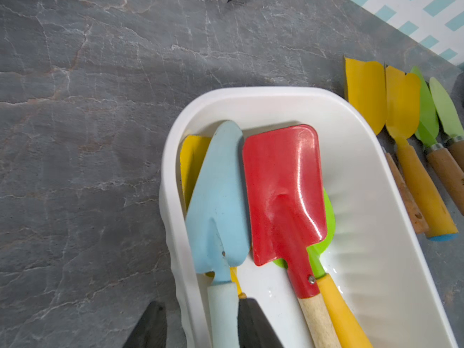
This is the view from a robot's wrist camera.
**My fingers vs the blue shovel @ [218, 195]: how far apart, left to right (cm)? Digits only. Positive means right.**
+1.4

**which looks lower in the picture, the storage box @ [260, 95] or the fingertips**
the fingertips

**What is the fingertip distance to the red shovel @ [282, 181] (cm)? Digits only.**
11.7

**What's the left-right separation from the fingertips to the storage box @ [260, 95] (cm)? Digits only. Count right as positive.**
+3.9

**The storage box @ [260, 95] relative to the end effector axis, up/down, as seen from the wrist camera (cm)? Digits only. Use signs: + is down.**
-6.7

